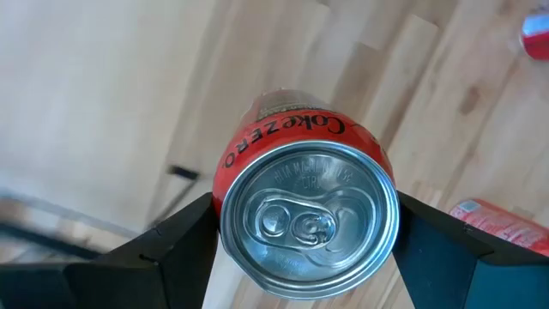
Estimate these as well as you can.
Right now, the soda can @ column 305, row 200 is 3.0 cm from the gripper tips.
